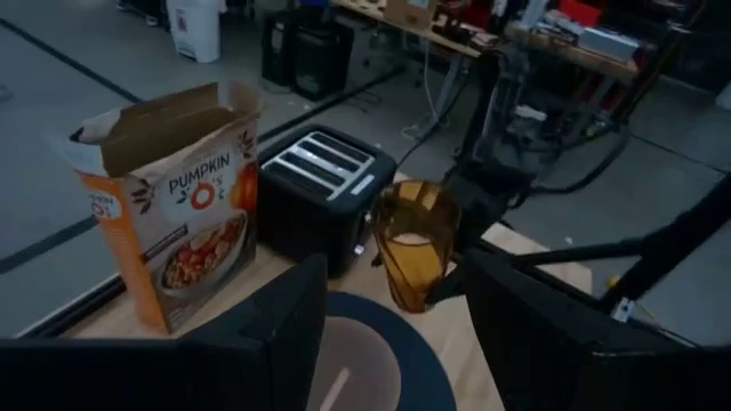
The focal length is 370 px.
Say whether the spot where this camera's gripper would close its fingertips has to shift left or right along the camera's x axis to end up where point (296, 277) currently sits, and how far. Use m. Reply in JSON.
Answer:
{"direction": "left", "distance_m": 0.027}

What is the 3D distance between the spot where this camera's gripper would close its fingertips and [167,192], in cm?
41.3

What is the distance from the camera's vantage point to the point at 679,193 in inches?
134.44

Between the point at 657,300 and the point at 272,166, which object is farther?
the point at 657,300

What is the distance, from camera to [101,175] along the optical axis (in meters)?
0.37

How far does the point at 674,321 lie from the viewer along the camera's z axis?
204.4 centimetres

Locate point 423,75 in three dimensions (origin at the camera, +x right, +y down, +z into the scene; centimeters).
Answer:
(61.6, -149.3, 413.7)

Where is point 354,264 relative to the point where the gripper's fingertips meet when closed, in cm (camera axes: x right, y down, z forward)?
(-3.8, 9.3, 64.2)

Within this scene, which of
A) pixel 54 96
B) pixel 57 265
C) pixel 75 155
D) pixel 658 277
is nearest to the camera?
pixel 75 155

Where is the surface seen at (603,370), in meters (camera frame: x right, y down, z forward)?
(0.035, 0.024, 0.054)

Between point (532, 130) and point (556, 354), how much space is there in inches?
133.76

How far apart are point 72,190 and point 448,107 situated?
8.947 feet

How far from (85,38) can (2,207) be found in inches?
87.17

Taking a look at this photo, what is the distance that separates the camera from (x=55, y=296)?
1485 mm

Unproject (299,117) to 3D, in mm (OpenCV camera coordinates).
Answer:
(-558, -750, 3013)

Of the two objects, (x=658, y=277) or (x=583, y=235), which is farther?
(x=583, y=235)

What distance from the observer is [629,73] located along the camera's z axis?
2.24m

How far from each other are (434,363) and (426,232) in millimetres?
287

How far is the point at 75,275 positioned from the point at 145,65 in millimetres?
2205

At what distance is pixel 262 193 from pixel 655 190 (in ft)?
12.89

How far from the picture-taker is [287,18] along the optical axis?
3.15 m

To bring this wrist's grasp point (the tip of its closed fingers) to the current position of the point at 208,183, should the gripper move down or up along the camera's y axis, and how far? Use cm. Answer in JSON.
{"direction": "up", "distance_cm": 5.3}

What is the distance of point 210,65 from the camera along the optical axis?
3338mm

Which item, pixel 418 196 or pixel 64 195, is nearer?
pixel 418 196

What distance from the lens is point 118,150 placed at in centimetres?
41.8

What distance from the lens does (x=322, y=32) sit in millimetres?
3062

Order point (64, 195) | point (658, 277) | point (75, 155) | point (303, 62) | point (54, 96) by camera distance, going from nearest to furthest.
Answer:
point (75, 155) → point (658, 277) → point (64, 195) → point (54, 96) → point (303, 62)
